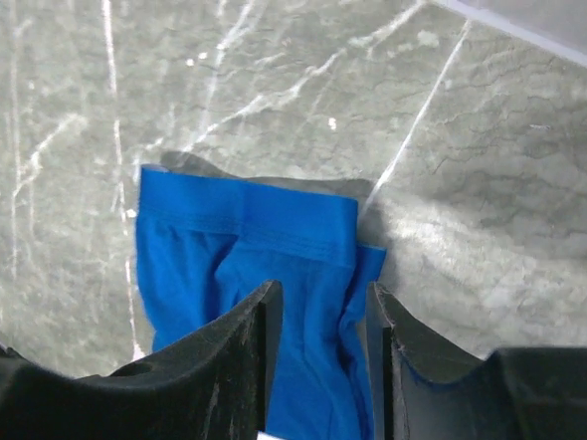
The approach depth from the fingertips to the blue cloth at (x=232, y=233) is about 66 mm.
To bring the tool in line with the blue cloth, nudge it left.
